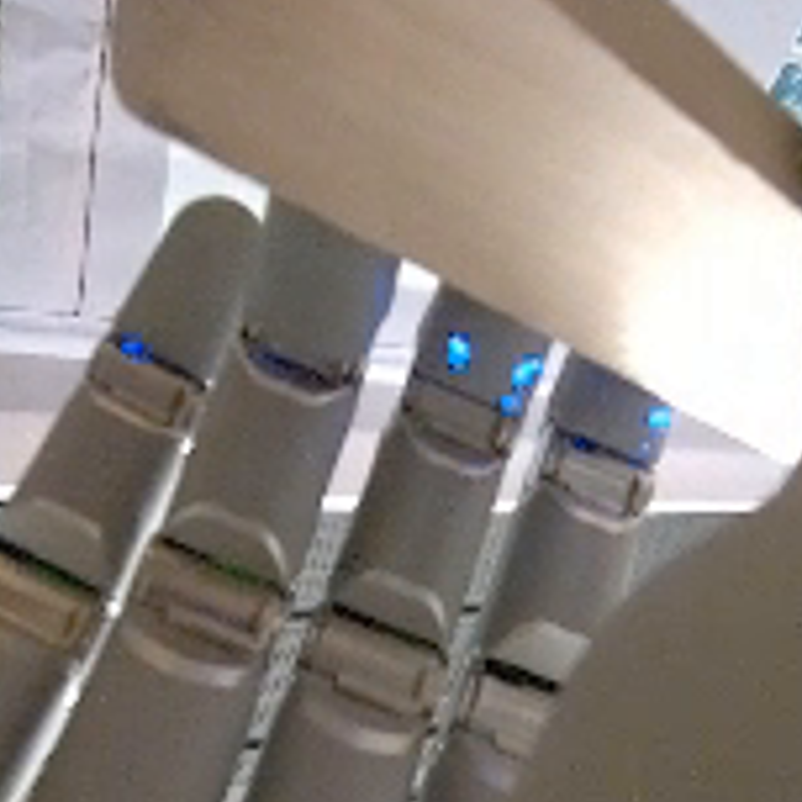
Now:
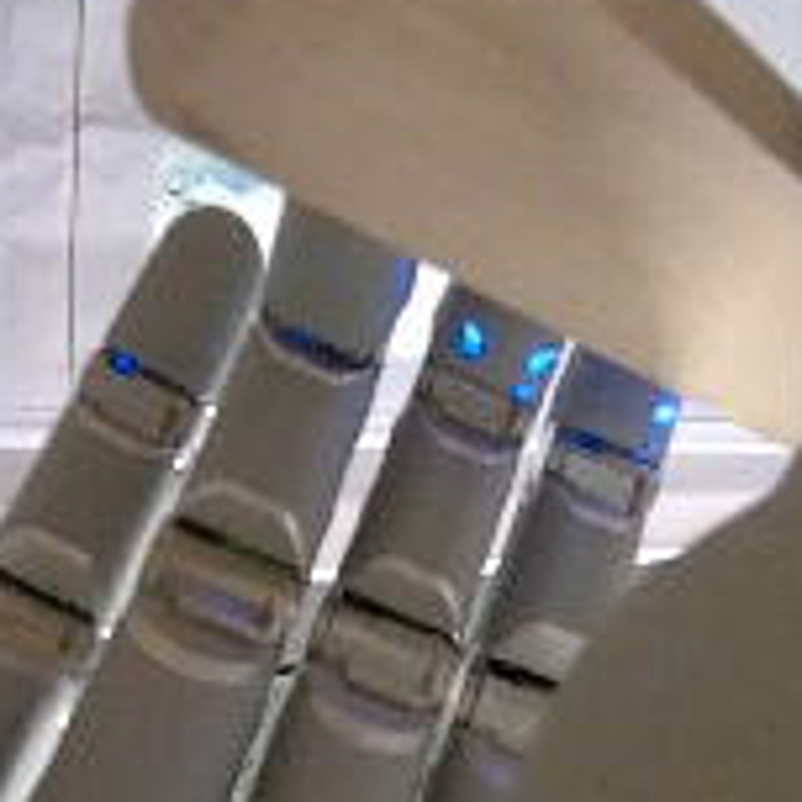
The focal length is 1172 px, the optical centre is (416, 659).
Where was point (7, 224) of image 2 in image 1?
[33, 125]
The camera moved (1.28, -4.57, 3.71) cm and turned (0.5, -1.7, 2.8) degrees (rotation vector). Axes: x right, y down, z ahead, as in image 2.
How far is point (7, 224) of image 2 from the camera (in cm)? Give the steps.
Match in image 1: (33, 125)
Lens distortion: small, but non-square pixels can throw off triangulation
Depth by eye: about 65.2 cm
